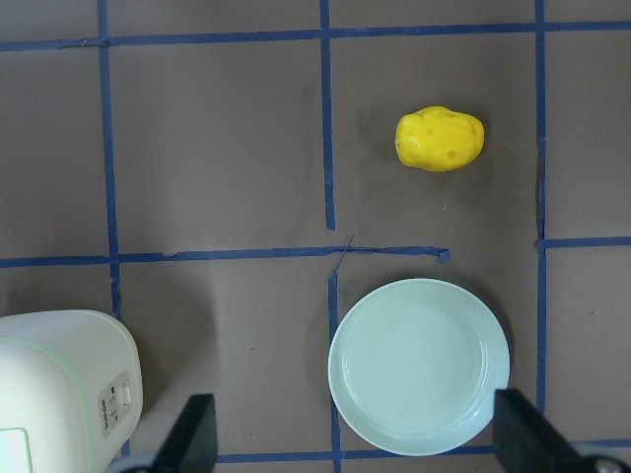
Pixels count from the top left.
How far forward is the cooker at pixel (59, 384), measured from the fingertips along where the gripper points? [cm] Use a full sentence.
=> The gripper's remaining advance to be level with the cooker at pixel (59, 384) is 19.2 cm.
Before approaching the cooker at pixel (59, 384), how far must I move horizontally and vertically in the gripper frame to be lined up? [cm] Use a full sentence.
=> To center the cooker at pixel (59, 384) on the tool axis, the gripper moves 21.6 cm to the left and 7.6 cm down.
